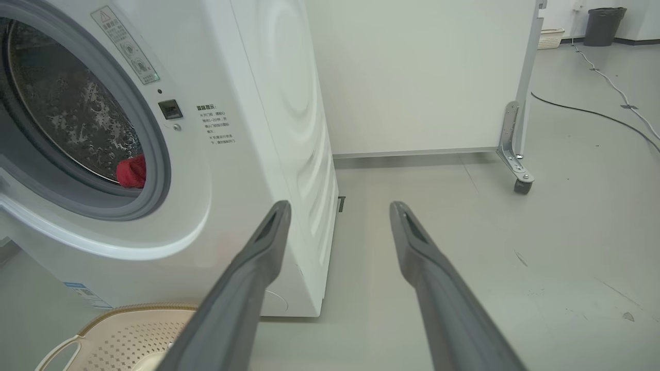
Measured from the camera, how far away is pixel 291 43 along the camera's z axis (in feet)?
1.382

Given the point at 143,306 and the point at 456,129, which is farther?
the point at 456,129

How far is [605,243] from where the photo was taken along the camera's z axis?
0.547 m

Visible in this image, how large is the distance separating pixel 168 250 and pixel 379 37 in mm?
695

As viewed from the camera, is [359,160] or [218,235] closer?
[218,235]

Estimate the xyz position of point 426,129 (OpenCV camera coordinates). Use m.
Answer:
(0.319, -0.180, 0.820)

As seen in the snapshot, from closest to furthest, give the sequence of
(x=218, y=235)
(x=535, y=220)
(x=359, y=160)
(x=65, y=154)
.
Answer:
(x=218, y=235), (x=65, y=154), (x=535, y=220), (x=359, y=160)

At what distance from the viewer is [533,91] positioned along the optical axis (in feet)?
4.389

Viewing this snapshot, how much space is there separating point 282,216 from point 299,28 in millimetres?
503

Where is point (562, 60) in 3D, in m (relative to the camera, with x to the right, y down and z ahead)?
(1.659, -0.887, 1.709)

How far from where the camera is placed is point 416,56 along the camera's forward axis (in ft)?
2.268

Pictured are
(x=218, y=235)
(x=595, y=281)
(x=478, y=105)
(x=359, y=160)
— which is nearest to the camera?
(x=218, y=235)

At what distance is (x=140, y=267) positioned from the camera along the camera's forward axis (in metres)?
0.441

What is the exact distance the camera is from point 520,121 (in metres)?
0.779

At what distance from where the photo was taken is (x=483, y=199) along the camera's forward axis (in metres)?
0.736

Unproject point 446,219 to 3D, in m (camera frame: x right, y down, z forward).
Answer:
(0.323, 0.095, 0.693)

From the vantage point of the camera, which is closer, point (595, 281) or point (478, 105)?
point (595, 281)

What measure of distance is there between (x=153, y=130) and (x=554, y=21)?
121.93 inches

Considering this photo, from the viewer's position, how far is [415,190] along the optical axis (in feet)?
2.693

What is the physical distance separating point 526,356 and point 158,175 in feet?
2.084

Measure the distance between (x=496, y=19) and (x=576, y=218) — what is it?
0.541 metres

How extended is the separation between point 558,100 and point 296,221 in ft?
4.956

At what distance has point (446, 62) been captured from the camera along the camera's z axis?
0.689 m
